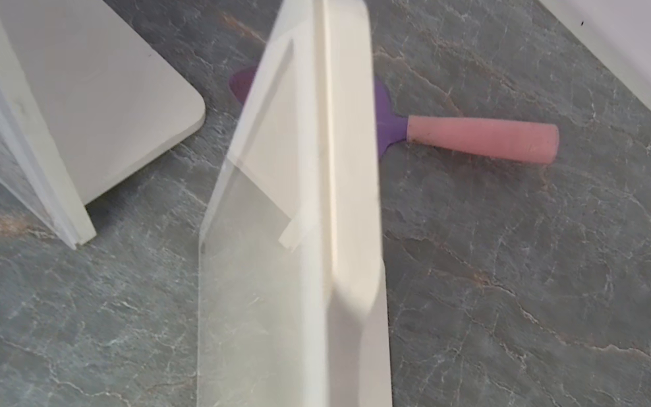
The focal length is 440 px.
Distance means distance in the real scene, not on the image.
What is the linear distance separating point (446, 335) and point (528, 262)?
0.078 meters

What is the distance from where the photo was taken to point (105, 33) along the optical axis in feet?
1.009

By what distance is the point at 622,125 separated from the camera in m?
0.324

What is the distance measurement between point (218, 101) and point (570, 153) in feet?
0.829

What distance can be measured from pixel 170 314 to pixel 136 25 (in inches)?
6.67

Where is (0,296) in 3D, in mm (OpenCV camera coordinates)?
(-163, 47, 272)

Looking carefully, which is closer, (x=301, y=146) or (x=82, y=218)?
(x=301, y=146)

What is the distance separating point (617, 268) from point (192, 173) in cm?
29.9

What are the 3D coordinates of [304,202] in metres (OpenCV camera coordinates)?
(-0.003, 0.000, 0.087)

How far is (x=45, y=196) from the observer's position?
23.0 centimetres

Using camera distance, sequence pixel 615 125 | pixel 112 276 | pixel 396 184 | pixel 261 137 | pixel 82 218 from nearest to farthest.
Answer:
pixel 261 137 → pixel 82 218 → pixel 112 276 → pixel 396 184 → pixel 615 125

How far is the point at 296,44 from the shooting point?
10.0 cm

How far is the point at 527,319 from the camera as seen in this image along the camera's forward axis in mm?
278

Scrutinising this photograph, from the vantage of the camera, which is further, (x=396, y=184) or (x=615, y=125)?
(x=615, y=125)

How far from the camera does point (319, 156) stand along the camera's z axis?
0.082m

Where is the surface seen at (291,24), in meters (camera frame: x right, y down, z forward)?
(-0.006, -0.036, 0.105)

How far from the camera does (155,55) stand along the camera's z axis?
0.305m

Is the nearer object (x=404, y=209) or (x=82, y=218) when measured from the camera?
(x=82, y=218)

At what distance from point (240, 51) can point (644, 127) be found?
0.315 metres

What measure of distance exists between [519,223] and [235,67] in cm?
21.5

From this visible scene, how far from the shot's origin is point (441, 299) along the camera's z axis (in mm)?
280

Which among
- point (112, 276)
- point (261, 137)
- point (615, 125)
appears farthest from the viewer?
point (615, 125)

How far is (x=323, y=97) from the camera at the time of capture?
8.5cm
